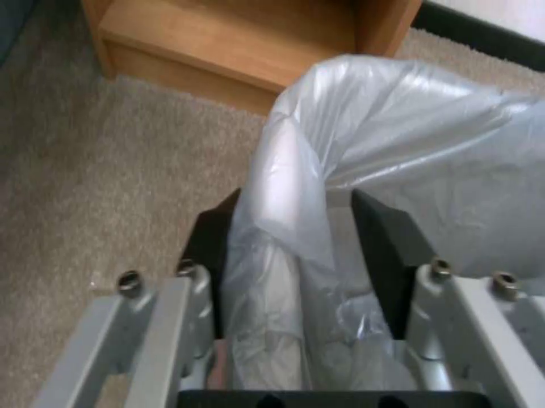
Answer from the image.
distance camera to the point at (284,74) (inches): 16
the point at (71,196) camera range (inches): 14
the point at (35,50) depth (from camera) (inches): 16
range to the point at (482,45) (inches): 24
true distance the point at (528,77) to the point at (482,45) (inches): 5
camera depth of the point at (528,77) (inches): 24
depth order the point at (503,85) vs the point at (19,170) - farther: point at (503,85)
